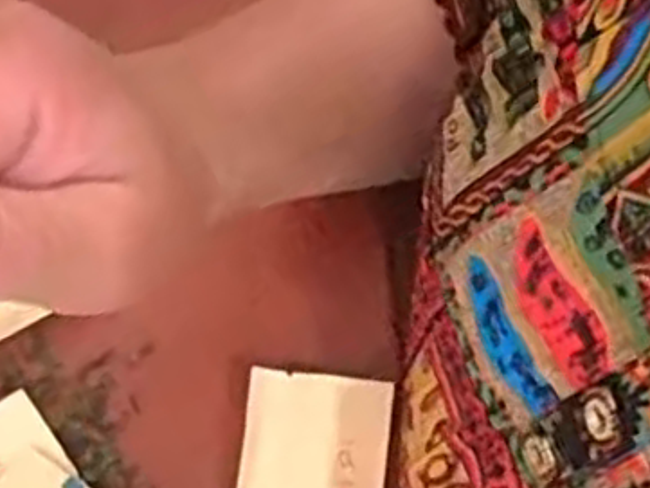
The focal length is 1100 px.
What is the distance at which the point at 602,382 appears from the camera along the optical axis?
0.258 meters

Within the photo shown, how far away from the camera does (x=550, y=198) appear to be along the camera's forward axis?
27.4cm

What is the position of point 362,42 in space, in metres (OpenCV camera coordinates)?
(0.012, -0.064, 0.354)

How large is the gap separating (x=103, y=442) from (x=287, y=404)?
70 mm

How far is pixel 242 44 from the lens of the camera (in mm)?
331

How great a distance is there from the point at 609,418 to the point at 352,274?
18.1 centimetres

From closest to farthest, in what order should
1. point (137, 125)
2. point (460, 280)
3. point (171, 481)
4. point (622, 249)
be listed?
point (137, 125), point (622, 249), point (460, 280), point (171, 481)

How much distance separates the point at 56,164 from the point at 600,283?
0.127 m

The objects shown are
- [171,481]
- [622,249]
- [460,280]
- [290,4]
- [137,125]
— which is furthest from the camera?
[171,481]

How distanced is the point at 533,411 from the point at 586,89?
84mm

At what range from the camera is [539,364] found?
27.7cm

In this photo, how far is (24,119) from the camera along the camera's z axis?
0.696 ft

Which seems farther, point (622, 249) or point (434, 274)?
point (434, 274)

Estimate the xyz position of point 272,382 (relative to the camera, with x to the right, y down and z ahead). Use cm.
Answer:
(-1.8, 4.9, 38.9)

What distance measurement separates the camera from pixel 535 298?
0.900 feet

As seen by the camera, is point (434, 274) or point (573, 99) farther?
point (434, 274)

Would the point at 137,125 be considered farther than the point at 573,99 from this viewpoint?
No

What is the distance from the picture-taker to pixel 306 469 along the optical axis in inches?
15.14

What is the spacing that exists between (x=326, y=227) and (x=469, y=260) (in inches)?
5.06

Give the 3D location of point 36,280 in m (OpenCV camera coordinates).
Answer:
(-0.056, 0.007, 0.221)

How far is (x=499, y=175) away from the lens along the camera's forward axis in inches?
11.50

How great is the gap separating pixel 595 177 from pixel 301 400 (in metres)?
0.165

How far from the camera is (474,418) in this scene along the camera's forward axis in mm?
309
